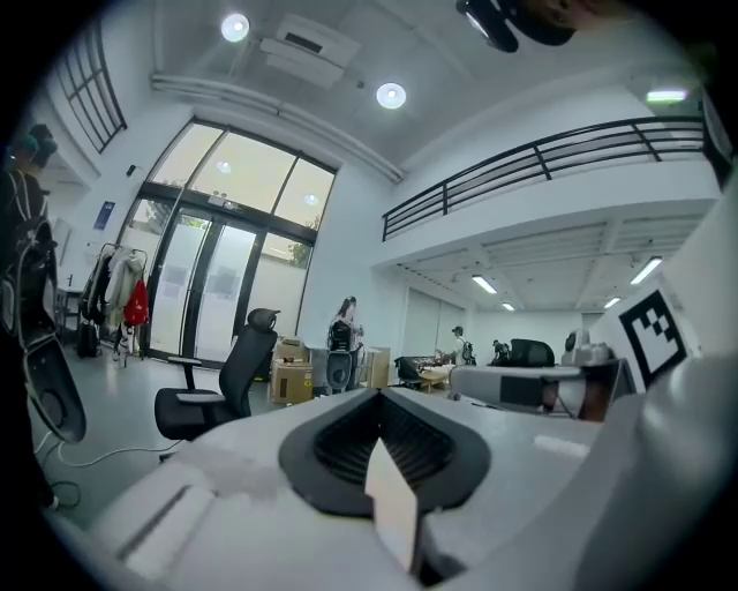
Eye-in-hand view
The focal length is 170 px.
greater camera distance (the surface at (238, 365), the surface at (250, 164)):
The surface at (250, 164).
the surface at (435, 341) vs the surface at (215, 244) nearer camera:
The surface at (215, 244).
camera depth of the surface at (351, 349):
209 centimeters.
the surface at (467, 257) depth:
282 centimeters.
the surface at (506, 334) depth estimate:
445 centimeters.
